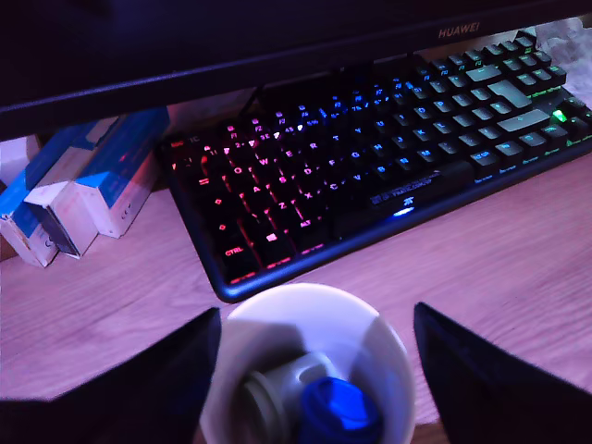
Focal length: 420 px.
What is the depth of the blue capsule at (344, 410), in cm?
18.5
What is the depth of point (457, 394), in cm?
9.7
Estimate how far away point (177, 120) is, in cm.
33.0
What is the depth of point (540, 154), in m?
0.32
